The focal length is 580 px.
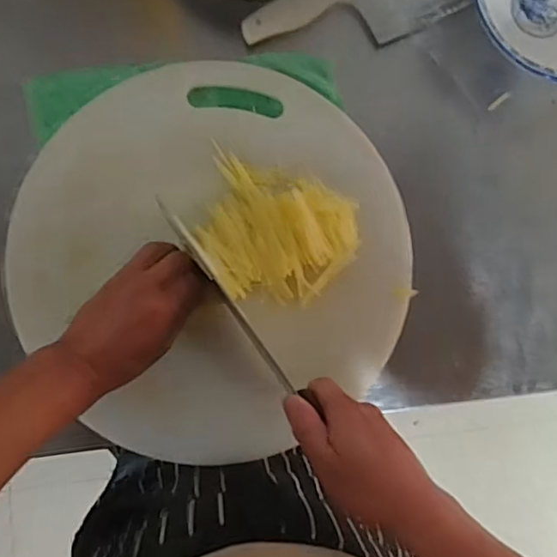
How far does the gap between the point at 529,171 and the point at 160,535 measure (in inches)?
19.29

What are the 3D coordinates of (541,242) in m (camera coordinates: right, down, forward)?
(0.279, -0.039, 0.597)

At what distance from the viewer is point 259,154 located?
22.50 inches

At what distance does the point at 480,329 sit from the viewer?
1.926 ft

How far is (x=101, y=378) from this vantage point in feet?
1.494

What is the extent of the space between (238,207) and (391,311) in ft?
0.600

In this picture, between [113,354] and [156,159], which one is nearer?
[113,354]

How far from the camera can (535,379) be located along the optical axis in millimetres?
593

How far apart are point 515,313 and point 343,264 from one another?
0.196 metres

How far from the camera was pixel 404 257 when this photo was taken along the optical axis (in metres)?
0.564

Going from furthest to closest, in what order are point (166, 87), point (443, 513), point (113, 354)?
point (166, 87)
point (113, 354)
point (443, 513)

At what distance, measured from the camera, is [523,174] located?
0.591 metres

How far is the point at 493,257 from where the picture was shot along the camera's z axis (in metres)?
0.591

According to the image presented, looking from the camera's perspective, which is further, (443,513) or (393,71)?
(393,71)

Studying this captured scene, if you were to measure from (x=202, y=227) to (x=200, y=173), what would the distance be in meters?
0.068

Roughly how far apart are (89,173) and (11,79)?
0.392ft

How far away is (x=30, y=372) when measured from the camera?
430 millimetres

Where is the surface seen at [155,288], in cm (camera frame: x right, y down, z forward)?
(-9.6, 0.7, 46.0)

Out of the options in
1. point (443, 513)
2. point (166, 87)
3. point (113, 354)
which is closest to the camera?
point (443, 513)

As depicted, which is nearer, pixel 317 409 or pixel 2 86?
pixel 317 409

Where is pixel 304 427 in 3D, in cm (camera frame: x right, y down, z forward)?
(2.0, 11.0, 43.3)

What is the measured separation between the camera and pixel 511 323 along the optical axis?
1.939 feet

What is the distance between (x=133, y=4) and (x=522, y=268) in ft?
1.555
